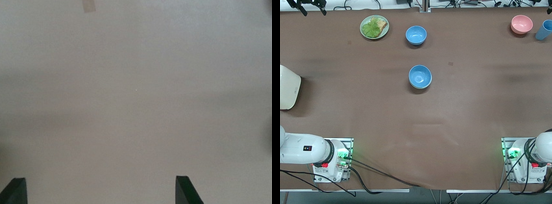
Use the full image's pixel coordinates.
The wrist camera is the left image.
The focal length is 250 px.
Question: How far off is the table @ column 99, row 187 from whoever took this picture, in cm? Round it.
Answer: Around 60 cm.

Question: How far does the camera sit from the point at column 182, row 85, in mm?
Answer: Its depth is about 556 mm.

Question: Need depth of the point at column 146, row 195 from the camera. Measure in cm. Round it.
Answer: Maybe 62 cm.

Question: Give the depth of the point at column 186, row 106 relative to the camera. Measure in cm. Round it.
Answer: About 57 cm.

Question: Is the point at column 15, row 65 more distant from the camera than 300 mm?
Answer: Yes

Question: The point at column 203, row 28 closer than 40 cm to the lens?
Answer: No

